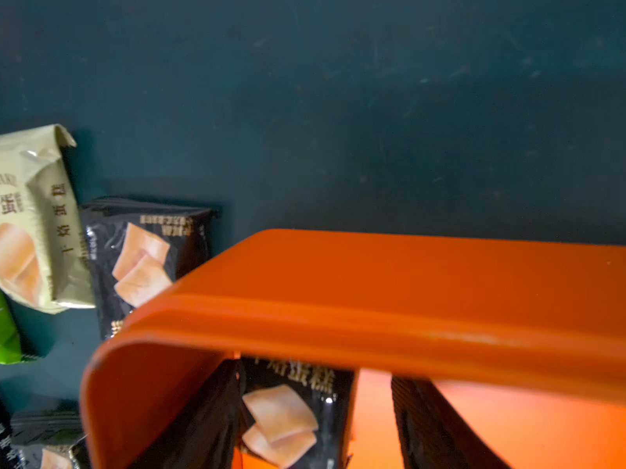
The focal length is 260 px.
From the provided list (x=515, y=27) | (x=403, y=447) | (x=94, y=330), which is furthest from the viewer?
(x=94, y=330)

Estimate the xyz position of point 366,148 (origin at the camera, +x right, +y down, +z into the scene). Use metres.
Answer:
(0.017, -0.026, 0.083)

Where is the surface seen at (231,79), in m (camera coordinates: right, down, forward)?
(-0.027, -0.049, 0.088)

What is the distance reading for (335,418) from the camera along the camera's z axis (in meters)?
0.09

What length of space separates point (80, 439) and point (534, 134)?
22.9 cm

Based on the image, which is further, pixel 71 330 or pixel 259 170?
pixel 71 330

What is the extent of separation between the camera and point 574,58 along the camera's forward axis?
0.218 ft

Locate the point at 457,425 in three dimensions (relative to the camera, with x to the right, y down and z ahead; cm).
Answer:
(3.5, 4.3, 6.3)

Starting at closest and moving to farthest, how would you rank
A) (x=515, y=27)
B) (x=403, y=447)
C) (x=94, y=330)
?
(x=515, y=27), (x=403, y=447), (x=94, y=330)

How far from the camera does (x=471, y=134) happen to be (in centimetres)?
7.6

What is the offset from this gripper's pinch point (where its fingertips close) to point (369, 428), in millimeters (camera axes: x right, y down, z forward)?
(21, 27, 14)

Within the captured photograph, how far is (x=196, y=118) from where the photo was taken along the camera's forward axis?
0.310ft

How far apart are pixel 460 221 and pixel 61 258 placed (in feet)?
0.51

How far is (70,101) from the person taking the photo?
0.10 metres

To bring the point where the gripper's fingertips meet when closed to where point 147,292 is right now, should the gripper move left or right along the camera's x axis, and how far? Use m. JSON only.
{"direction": "left", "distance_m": 0.064}

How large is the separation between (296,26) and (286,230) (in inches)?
2.41

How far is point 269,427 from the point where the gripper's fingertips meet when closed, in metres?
0.02

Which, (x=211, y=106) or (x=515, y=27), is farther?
(x=211, y=106)

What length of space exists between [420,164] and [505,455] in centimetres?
10.7

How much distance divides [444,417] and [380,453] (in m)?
0.06

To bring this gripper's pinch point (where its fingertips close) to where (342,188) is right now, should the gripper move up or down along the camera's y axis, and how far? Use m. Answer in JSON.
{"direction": "up", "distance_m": 0.063}

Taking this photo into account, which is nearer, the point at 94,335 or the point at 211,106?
the point at 211,106

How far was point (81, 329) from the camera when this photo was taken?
13.4 centimetres

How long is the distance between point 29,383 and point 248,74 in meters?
0.20

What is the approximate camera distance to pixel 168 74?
9.3 centimetres

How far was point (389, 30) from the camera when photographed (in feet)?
0.24

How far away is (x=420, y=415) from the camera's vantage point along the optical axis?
0.245ft
